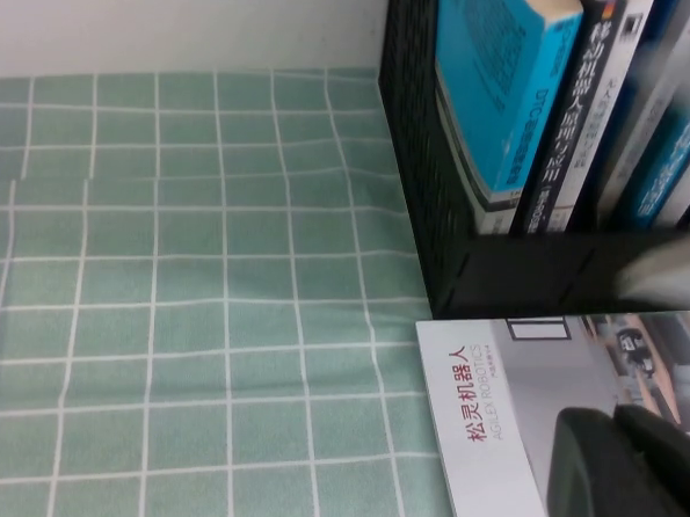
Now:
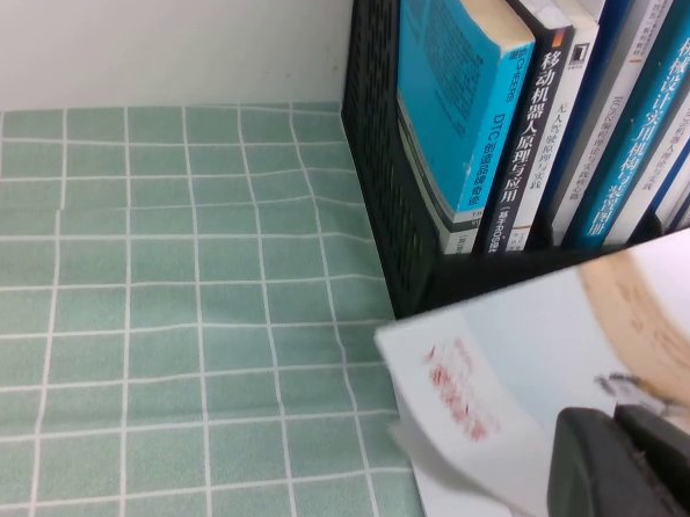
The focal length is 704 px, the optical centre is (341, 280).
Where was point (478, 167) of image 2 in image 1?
[517, 145]
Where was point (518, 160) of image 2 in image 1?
[562, 137]
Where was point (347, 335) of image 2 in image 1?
[376, 313]
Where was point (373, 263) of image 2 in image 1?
[407, 238]
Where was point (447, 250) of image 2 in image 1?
[482, 231]
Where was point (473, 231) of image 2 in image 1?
[511, 211]
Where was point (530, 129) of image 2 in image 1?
[575, 105]
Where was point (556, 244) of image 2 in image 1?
[600, 224]
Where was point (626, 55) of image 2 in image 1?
[684, 25]
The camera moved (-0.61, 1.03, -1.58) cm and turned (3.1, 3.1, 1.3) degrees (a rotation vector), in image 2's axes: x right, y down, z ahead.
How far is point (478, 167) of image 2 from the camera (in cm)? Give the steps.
Match in image 1: (517, 145)
Lens distortion: small
Corrected for the turn = (517, 145) rotated by (-3.1, -3.1, -1.3) degrees = (473, 182)
Shift in y = 182 - 167 = 15 px
Pixels from centre = 182 - 280 = -98 px
Depth = (focal length · move down - pixels from centre · move ahead) / shift = (704 · 1.03 - (-98) · (-1.58)) / 15 = (725.12 - 154.84) / 15 = 570.28 / 15 = 38.0 cm
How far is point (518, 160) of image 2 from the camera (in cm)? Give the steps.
Match in image 1: (562, 137)
Lens distortion: small
Corrected for the turn = (562, 137) rotated by (-3.1, -3.1, -1.3) degrees = (516, 174)
Shift in y = 174 - 160 = 14 px
Pixels from centre = 174 - 280 = -106 px
Depth = (focal length · move down - pixels from centre · move ahead) / shift = (704 · 1.03 - (-106) · (-1.58)) / 14 = (725.12 - 167.48) / 14 = 557.64 / 14 = 39.8 cm
